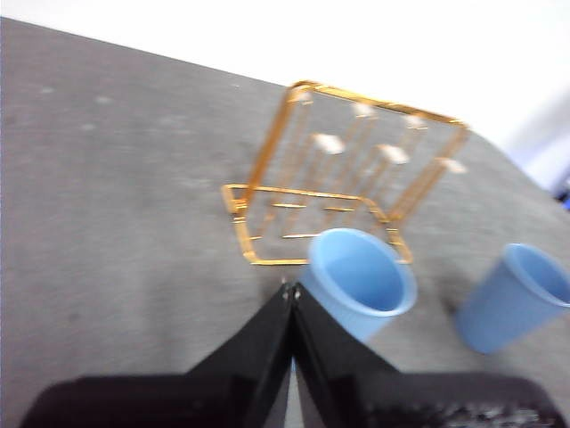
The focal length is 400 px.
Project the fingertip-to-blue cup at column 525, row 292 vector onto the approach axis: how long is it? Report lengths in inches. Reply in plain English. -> Looks like 8.9 in.
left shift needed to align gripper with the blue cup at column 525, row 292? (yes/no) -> no
